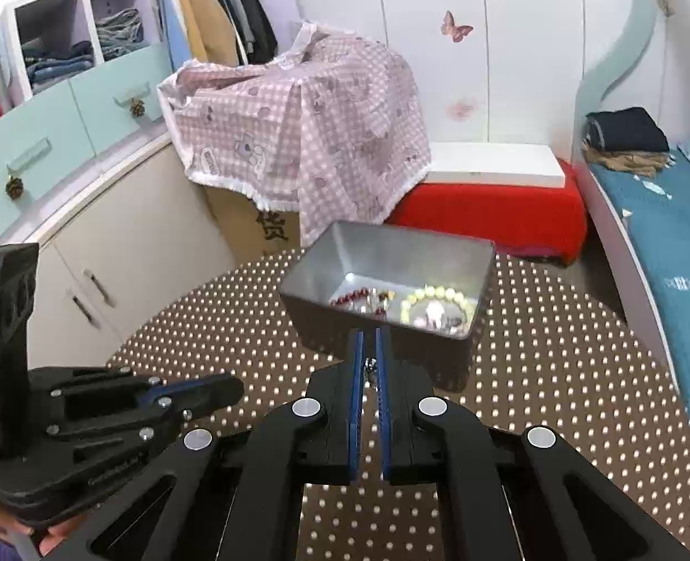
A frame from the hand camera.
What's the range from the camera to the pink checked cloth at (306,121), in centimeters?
The camera is 69.2 centimeters from the pink checked cloth at (306,121).
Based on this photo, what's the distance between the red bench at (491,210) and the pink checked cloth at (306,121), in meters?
~0.754 meters
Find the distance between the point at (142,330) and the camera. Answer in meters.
The point at (142,330) sits about 0.348 meters away.
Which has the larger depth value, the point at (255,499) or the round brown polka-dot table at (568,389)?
Looks like the round brown polka-dot table at (568,389).
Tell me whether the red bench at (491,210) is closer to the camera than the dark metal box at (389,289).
No
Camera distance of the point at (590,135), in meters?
I'd say 0.936 meters.
